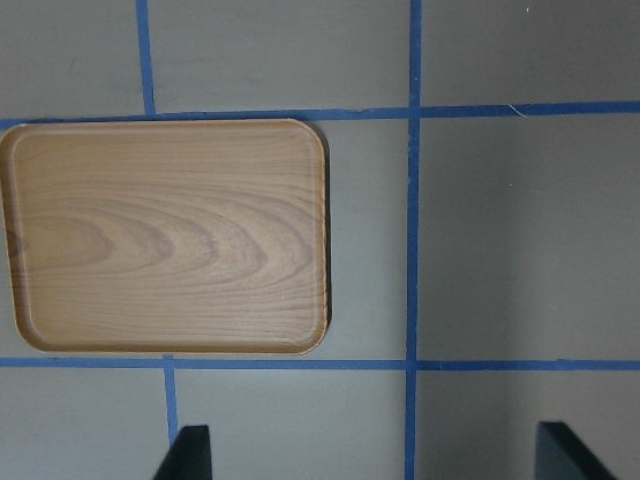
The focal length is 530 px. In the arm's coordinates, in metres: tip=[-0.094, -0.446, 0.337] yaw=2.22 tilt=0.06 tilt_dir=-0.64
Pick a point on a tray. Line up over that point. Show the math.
Tray: pixel (162, 237)
Spot straight below the gripper: (364, 258)
Error right in the picture: about -0.195 m
Error up in the picture: about 0.023 m
Picture right, in the arm's axes = (cos(yaw), sin(yaw)) = (cos(2.22), sin(2.22)) = (-0.605, 0.797)
Picture up, in the arm's axes = (-sin(yaw), cos(yaw)) = (-0.797, -0.605)
Move = error right * picture right + error up * picture up = -0.195 * (-0.605, 0.797) + 0.023 * (-0.797, -0.605) = (0.100, -0.169) m
Target = tip + move = (-0.094, -0.446) + (0.100, -0.169) = (0.006, -0.615) m
Distance to move = sqrt(0.100^2 + (-0.169)^2) = 0.196 m
Already lined up (within 0.02 m)? 0.196 >= 0.02, so no
